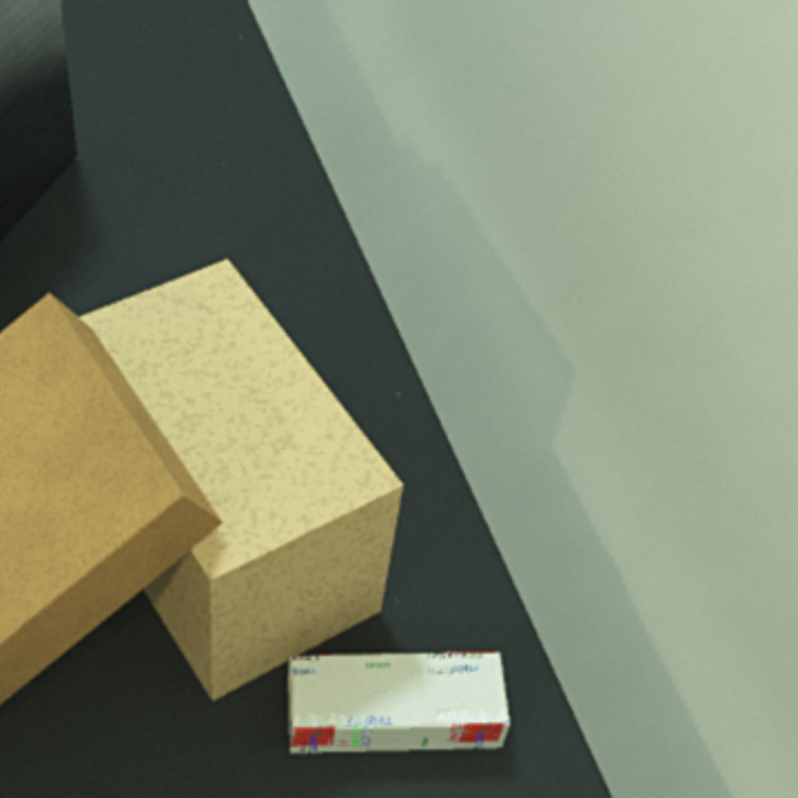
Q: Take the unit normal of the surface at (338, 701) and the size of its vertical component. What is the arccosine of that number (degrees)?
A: 0 deg
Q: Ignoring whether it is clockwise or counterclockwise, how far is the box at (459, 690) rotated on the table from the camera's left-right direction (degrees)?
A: 4 deg
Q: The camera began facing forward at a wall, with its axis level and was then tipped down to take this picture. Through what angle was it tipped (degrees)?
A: 51 deg
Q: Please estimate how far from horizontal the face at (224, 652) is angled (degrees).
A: 90 deg
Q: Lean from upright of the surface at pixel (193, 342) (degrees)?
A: 90 deg
